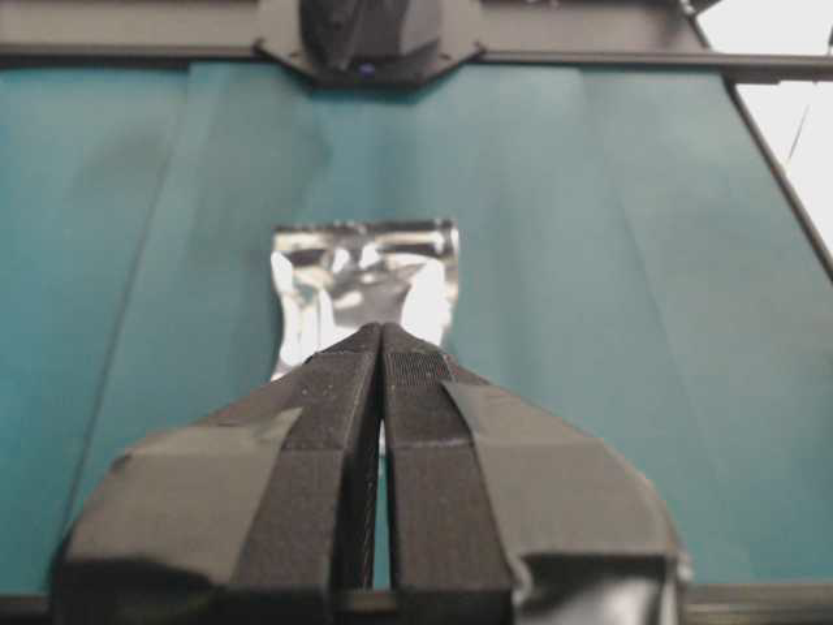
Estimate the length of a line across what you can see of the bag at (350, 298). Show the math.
Real size ~ 12.0 cm
Endpoints: (279, 301), (457, 295)
Apparent size = sqrt((457 - 279)**2 + (301 - 295)**2) = 178 px
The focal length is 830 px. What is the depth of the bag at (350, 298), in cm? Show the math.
Distance from the camera = focal length * real size / apparent size = 830 * 12.0 / 178 = 56.0 cm
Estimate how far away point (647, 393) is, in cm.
50.7
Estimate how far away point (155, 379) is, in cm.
50.4
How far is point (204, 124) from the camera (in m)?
0.712
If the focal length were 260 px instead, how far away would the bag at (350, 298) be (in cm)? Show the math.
Distance from the camera = focal length * real size / apparent size = 260 * 12.0 / 178 = 17.5 cm
